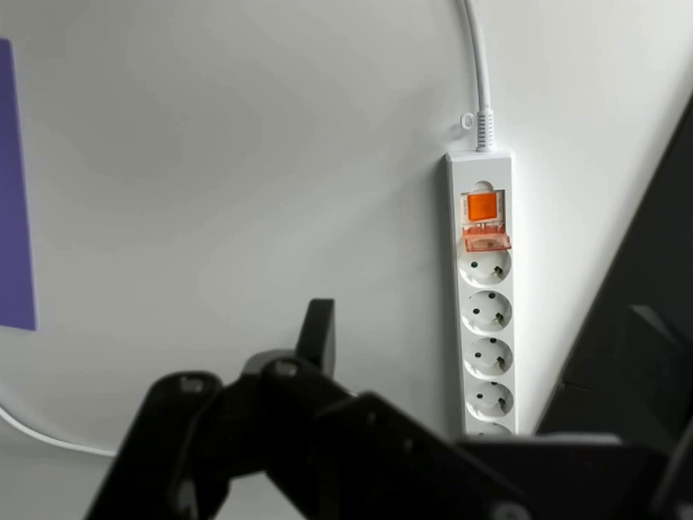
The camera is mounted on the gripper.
From the camera's point of view, which is nearer: point (167,113) or point (481,456)? Answer: Point (481,456).
Point (481,456) and point (141,302): distance? No need to be exact. Answer: 0.48 m.
For my depth test, please say which of point (248,126) and point (574,477) is the farther object. Answer: Point (248,126).
does point (629,218) sit closer to the lens than point (141,302) does Answer: Yes.
